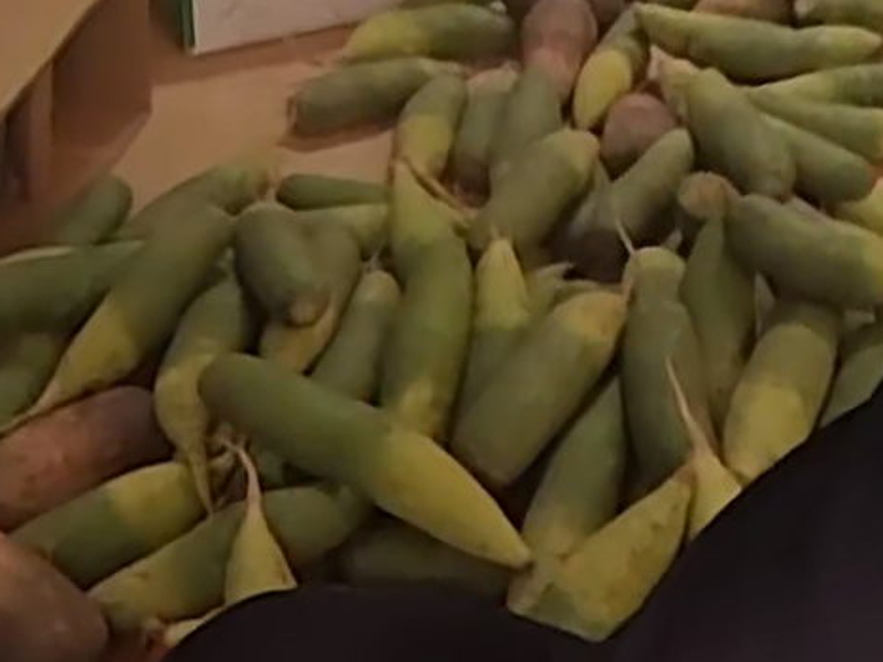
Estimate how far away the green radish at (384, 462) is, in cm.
86.4
